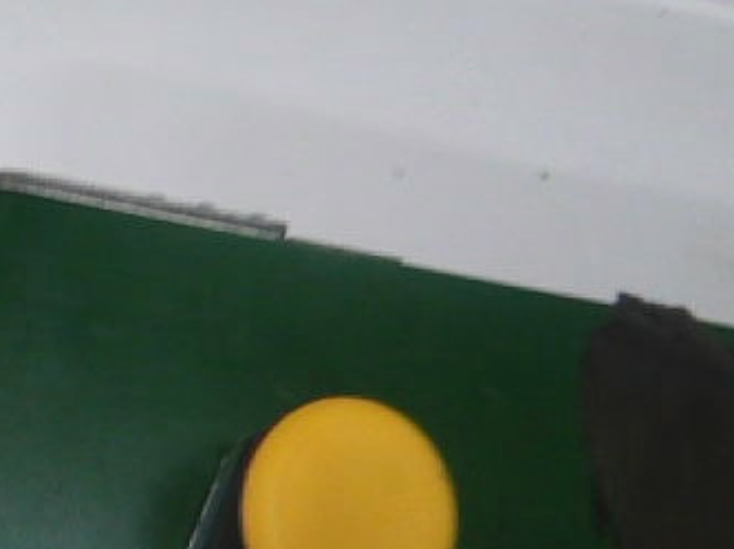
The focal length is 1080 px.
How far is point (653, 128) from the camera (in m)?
0.40
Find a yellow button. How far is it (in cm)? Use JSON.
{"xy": [349, 486], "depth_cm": 19.5}
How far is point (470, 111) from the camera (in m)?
0.39
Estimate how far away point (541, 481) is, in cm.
26.3
